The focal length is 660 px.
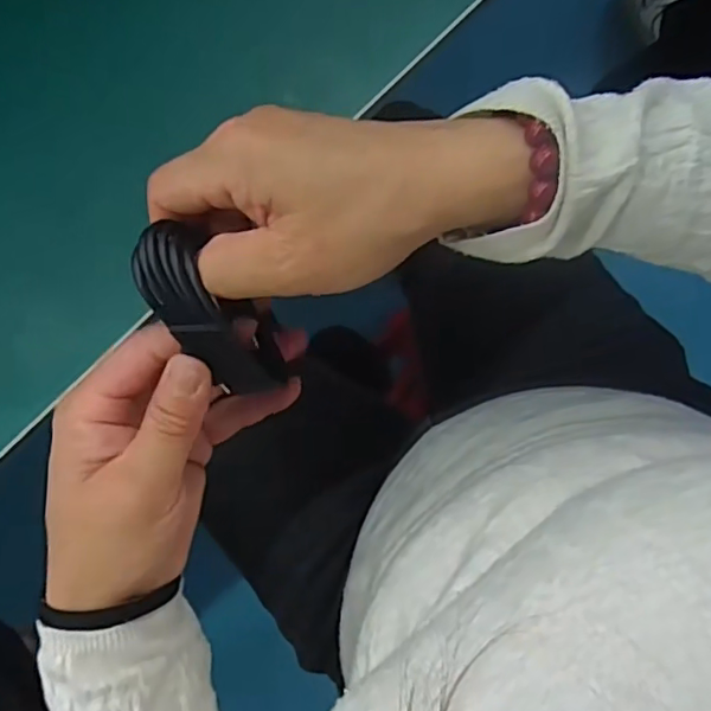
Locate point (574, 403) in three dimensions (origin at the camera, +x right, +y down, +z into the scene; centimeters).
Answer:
(12.7, 2.8, 38.4)

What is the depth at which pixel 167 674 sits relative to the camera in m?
0.275

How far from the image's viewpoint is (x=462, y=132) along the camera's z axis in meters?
0.219

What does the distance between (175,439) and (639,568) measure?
0.531 ft

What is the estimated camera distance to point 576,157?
0.208 metres

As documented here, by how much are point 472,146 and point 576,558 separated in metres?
0.131

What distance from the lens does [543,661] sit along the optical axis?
0.551 ft

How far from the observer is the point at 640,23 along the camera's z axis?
0.925 m

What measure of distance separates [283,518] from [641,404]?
0.796 ft

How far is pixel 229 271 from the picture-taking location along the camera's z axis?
22.7 cm

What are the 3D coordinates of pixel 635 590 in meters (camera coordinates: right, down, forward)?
(0.070, 0.058, 0.164)

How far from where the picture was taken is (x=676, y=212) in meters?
0.227

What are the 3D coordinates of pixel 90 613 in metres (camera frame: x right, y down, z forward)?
(-0.102, 0.099, 0.254)

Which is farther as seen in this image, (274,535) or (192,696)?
(274,535)

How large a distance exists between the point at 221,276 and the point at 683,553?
16.2cm

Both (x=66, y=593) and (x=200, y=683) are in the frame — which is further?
(x=200, y=683)

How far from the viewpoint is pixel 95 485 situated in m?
0.242

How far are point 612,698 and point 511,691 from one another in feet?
0.082

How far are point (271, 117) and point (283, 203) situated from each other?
0.032 meters

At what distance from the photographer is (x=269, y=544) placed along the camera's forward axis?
0.460m

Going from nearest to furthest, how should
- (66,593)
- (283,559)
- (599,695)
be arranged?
1. (599,695)
2. (66,593)
3. (283,559)

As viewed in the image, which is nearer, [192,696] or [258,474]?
[192,696]

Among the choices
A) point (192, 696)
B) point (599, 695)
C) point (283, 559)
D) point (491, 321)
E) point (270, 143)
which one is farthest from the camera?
point (491, 321)
